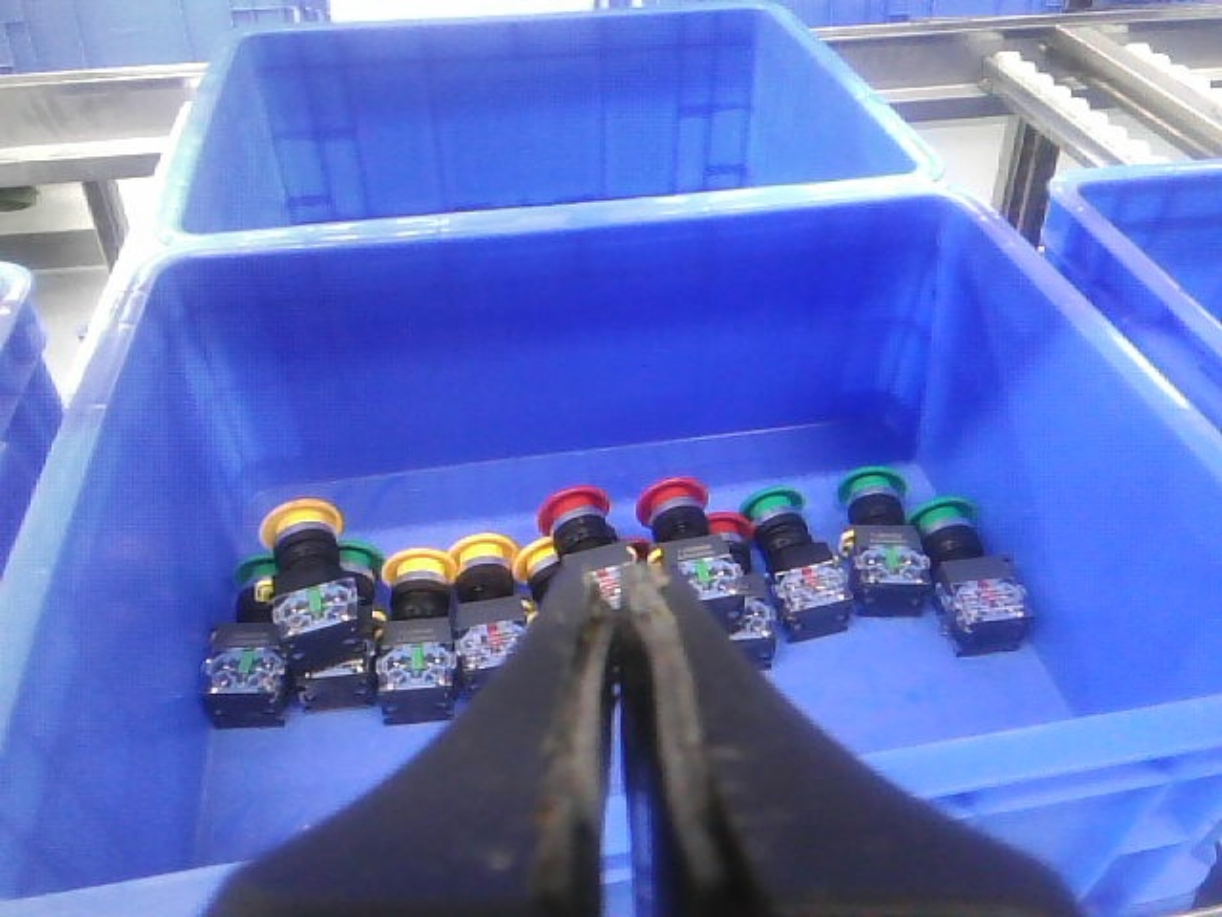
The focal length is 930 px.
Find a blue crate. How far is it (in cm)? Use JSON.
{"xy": [358, 123], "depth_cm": 74.2}
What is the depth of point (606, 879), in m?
0.225
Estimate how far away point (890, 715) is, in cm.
44.2
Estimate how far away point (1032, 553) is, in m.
0.459
